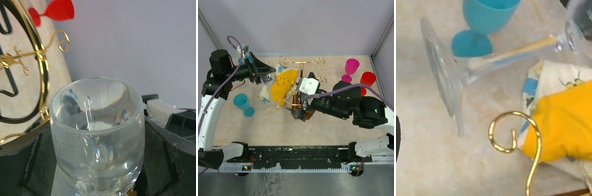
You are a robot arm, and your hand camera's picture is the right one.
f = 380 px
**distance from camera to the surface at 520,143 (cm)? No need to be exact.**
59 centimetres

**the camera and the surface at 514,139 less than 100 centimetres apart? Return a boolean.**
true

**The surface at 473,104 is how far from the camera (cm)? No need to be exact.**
64 centimetres

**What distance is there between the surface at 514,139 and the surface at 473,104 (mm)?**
92 millimetres

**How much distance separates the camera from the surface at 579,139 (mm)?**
603 millimetres

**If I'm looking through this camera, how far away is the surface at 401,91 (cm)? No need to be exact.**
62 centimetres

